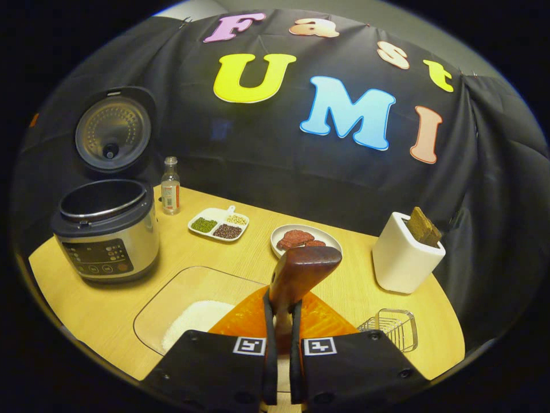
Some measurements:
Checking the small bottle at (x=170, y=186) against pixel (x=182, y=258), the one with less depth is pixel (x=182, y=258).
Between pixel (x=272, y=343) and the white chopstick holder at (x=405, y=258), the one lying at greater depth is the white chopstick holder at (x=405, y=258).
Comparing pixel (x=377, y=233) with the wooden spoon at (x=300, y=273), the object at greater depth is pixel (x=377, y=233).
The distance between the lens and pixel (x=303, y=250) is 8.5 cm.
The distance between the lens and pixel (x=409, y=159) is 64.8 cm.
Judging by eye, pixel (x=187, y=254) is 38.4 cm from the camera.
From where the picture was taken, pixel (x=148, y=176) is about 78.2 cm away.
